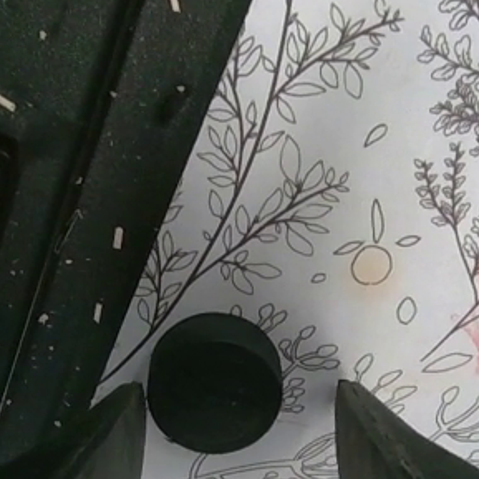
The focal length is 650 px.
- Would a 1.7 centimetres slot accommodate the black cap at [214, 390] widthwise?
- no
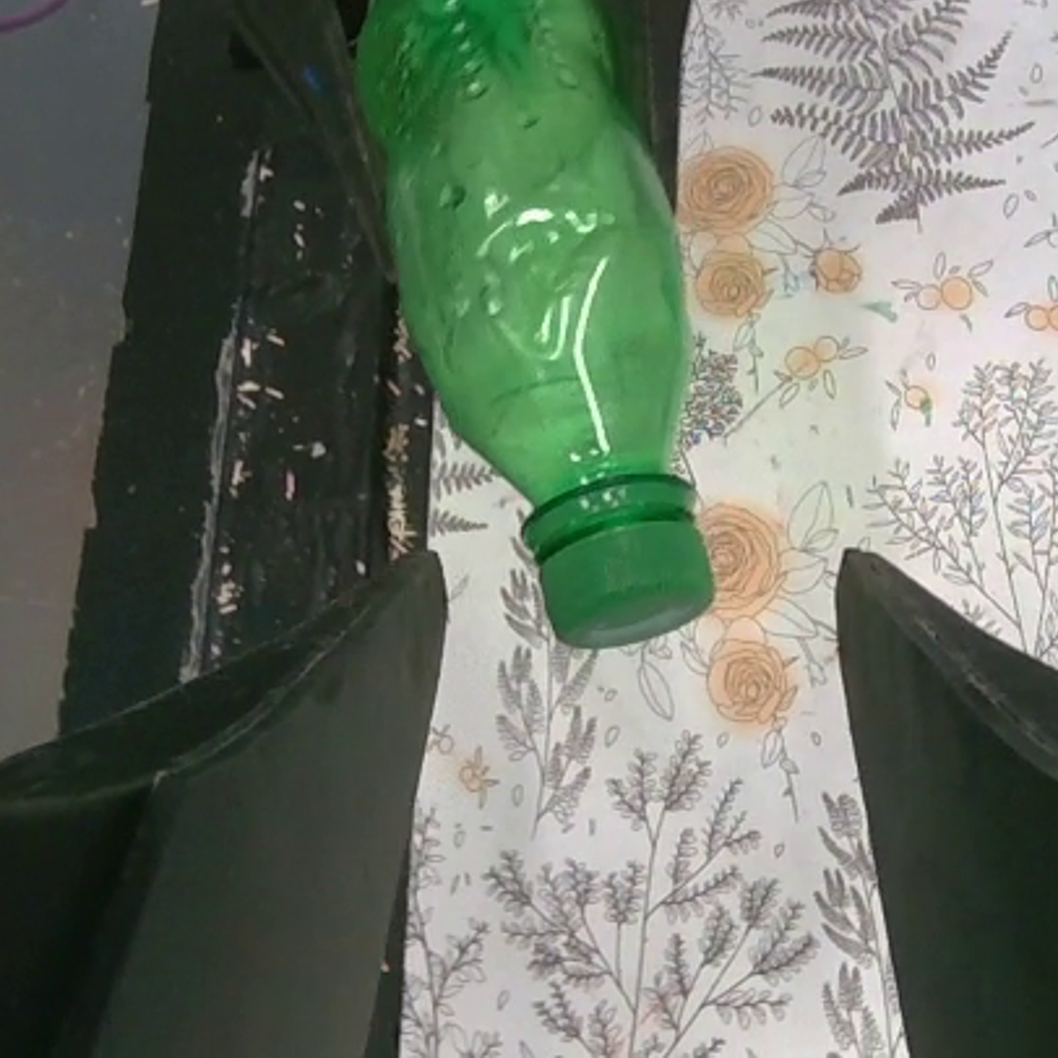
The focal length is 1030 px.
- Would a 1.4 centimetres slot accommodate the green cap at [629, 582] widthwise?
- no
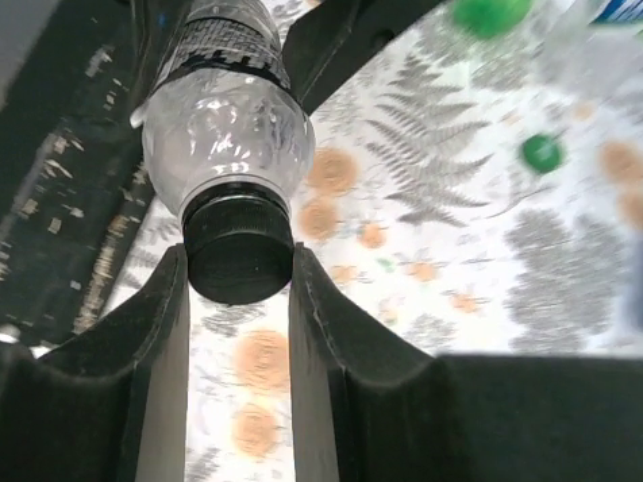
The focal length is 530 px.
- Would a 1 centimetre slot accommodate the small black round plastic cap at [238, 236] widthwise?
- no
